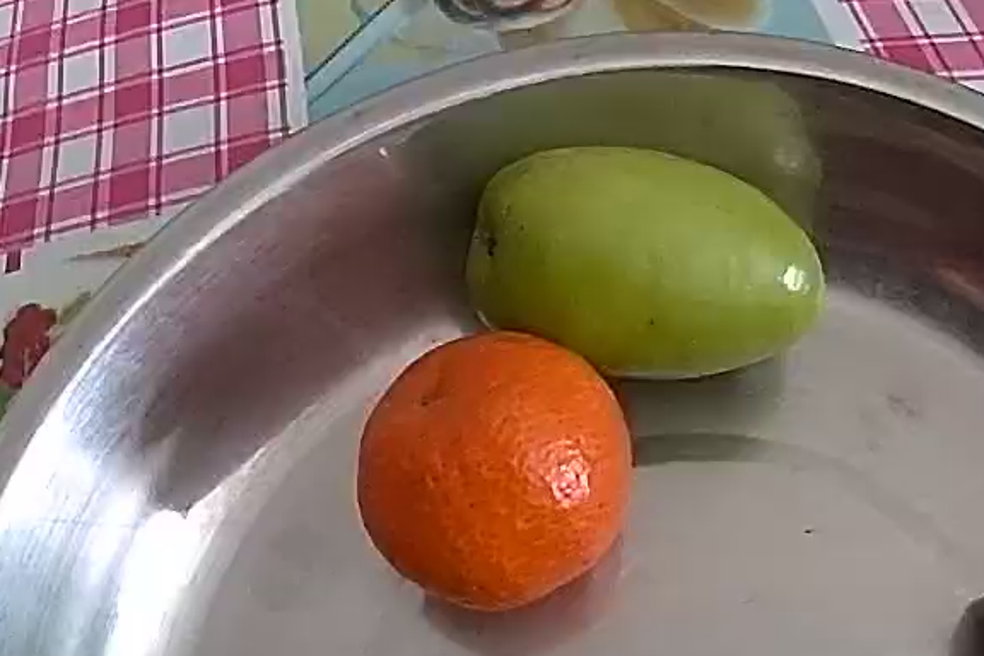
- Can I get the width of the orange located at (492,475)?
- about 0.038m
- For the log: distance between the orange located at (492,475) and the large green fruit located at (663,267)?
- about 0.042m
